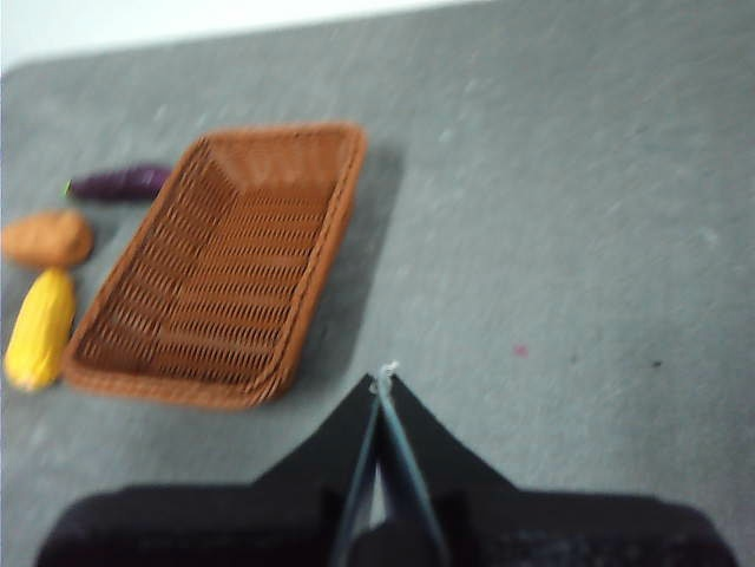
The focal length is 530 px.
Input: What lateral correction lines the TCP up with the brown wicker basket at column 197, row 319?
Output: left 16.6 cm
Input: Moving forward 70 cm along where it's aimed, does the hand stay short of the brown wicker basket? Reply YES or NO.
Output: NO
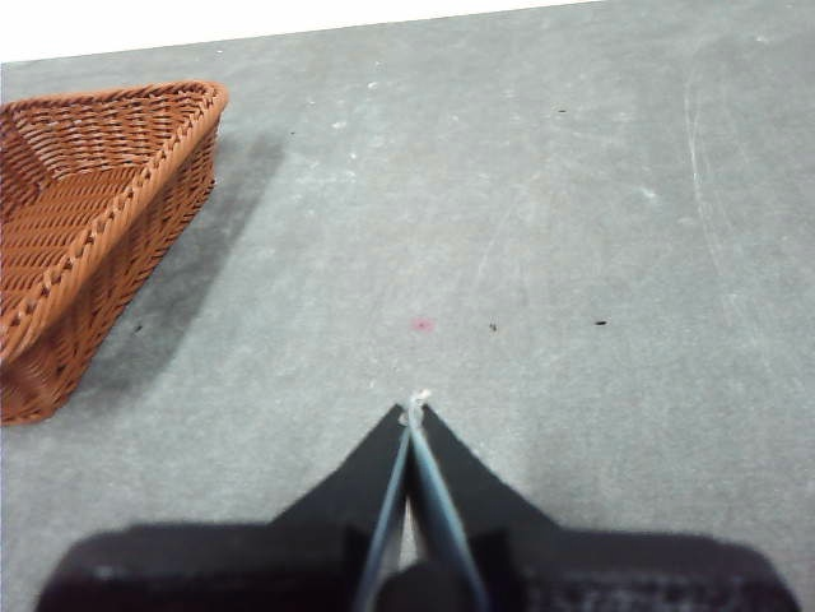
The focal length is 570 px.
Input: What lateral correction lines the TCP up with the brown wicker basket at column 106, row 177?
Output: left 24.0 cm
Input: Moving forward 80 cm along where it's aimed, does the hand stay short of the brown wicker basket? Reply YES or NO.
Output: NO
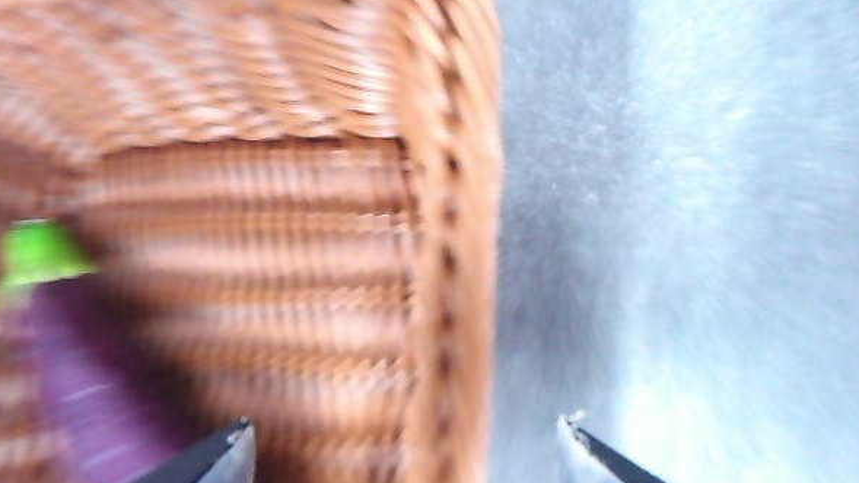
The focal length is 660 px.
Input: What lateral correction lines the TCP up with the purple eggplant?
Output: left 7.8 cm
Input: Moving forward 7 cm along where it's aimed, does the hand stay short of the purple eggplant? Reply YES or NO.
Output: NO
